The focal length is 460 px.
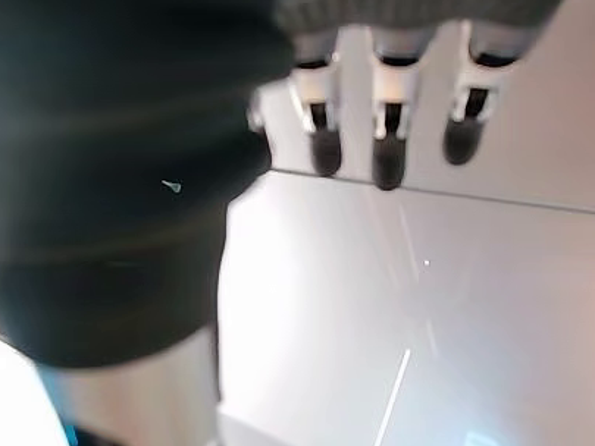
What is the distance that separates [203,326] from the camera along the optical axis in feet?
0.228

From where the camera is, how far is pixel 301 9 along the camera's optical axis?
7.2cm

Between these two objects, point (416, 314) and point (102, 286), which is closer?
point (102, 286)

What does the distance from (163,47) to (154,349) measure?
38 mm

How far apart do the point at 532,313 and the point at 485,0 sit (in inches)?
16.05

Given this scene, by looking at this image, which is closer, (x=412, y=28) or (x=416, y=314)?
(x=412, y=28)

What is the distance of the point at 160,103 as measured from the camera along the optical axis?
55mm

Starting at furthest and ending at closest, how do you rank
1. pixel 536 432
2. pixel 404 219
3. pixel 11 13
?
pixel 404 219 > pixel 536 432 > pixel 11 13

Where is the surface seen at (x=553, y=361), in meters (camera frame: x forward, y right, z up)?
(0.390, 0.228, -0.123)

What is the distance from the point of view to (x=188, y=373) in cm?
6.9

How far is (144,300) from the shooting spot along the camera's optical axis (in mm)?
62

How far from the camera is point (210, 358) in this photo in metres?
0.074

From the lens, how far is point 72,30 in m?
0.048

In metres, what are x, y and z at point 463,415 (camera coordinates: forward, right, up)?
(0.398, 0.152, -0.176)

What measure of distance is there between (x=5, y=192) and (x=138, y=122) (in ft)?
0.054

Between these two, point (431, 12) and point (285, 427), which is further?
point (285, 427)

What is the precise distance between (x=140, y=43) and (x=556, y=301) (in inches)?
17.92

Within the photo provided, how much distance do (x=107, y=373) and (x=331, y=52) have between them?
0.113 meters

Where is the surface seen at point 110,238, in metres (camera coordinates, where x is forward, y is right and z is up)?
(0.057, -0.022, -0.002)

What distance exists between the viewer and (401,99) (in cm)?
17.3

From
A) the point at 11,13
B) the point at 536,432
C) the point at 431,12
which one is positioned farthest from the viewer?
the point at 536,432

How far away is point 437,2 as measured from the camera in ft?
0.255
